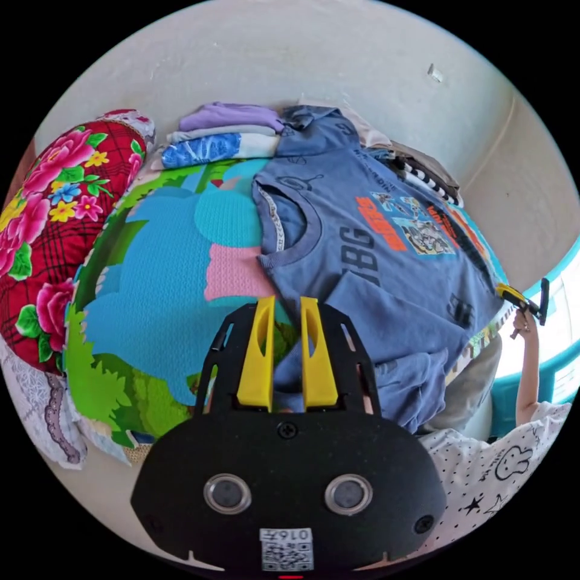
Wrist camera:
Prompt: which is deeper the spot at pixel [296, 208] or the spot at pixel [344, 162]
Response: The spot at pixel [344, 162].

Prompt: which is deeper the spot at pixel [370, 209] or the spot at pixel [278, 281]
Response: The spot at pixel [370, 209].

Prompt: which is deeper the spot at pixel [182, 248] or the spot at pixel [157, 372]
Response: The spot at pixel [182, 248].

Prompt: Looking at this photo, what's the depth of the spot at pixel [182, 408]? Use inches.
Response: 6.0 inches.

